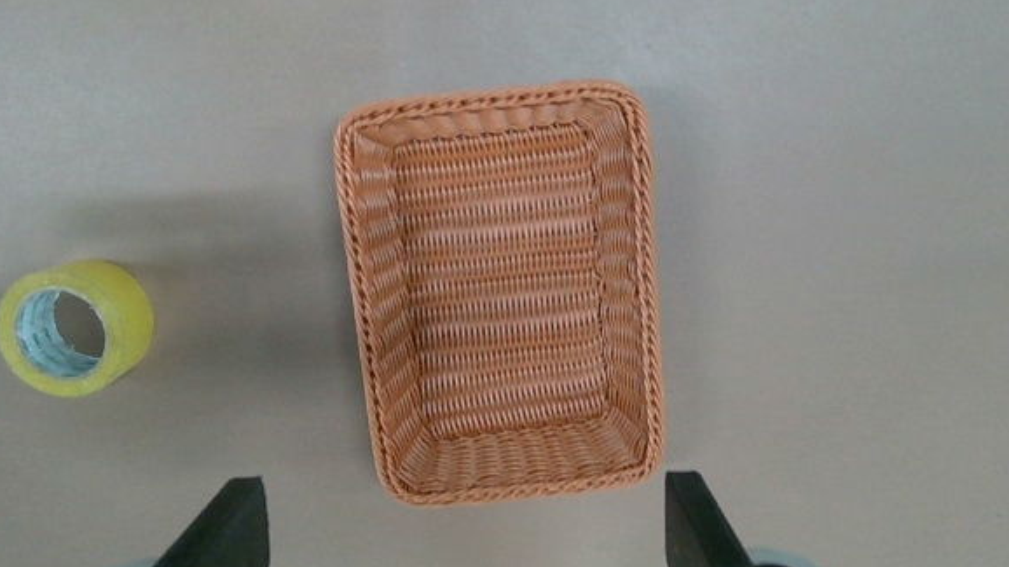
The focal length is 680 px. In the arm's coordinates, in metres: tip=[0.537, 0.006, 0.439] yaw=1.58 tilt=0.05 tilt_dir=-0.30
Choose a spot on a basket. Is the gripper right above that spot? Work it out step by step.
Basket: at (498, 206)
Spot straight below the gripper: (502, 228)
Error right in the picture: about -0.003 m
Error up in the picture: about 0.019 m
Picture right, in the arm's axes = (cos(yaw), sin(yaw)) = (cos(1.58), sin(1.58)) = (-0.009, 1.000)
Picture up, in the arm's axes = (-sin(yaw), cos(yaw)) = (-1.000, -0.009)
Move = error right * picture right + error up * picture up = -0.003 * (-0.009, 1.000) + 0.019 * (-1.000, -0.009) = (-0.019, -0.003) m
New position = tip + move = (0.537, 0.006) + (-0.019, -0.003) = (0.518, 0.003) m
Length of the move = sqrt((-0.019)^2 + (-0.003)^2) = 0.019 m
Lined up (within 0.02 m)? 0.019 < 0.02, so yes
